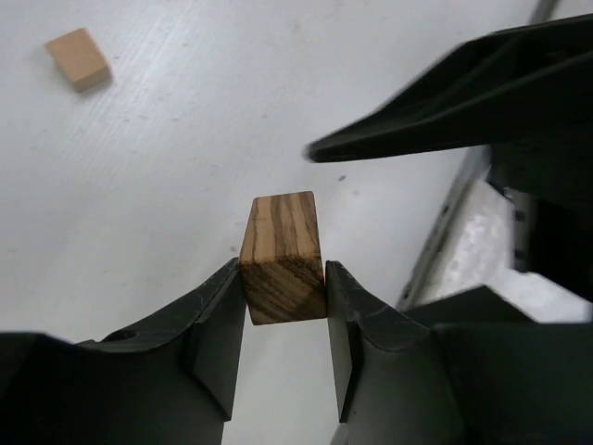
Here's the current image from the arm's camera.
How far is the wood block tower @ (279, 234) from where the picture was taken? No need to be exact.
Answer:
About 14 cm.
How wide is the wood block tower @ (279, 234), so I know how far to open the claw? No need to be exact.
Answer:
Close to 3 cm.
